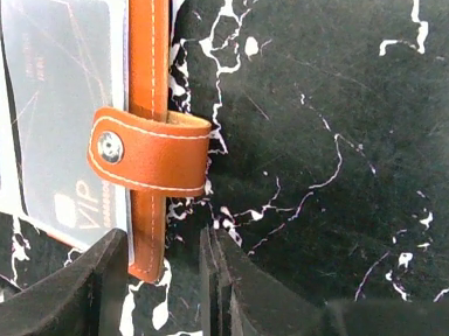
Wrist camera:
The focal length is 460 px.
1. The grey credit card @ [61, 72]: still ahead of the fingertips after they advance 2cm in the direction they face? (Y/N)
Y.
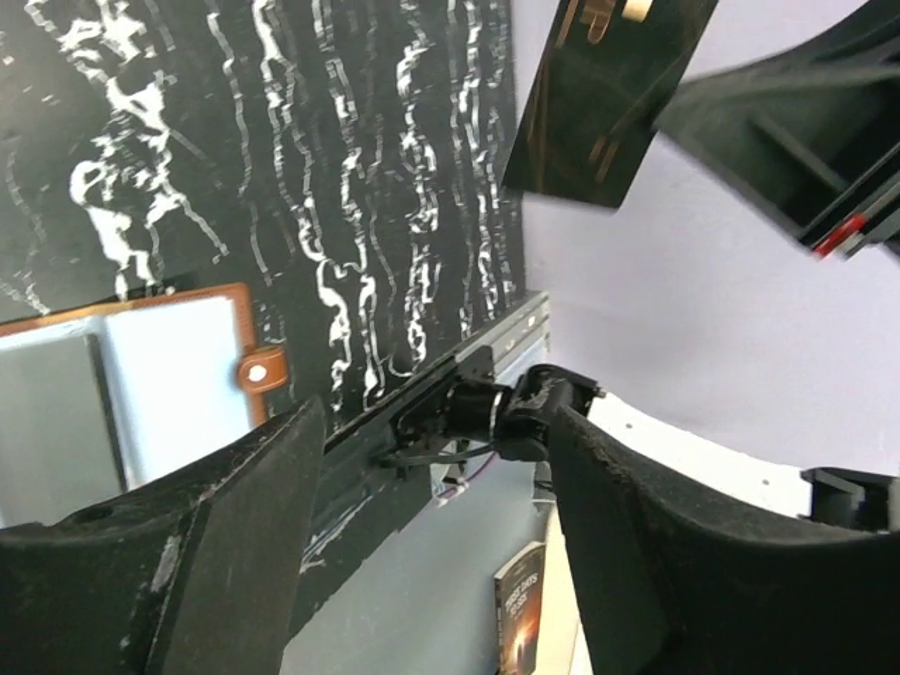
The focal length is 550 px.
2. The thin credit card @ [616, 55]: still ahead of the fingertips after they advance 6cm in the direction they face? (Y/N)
Y.
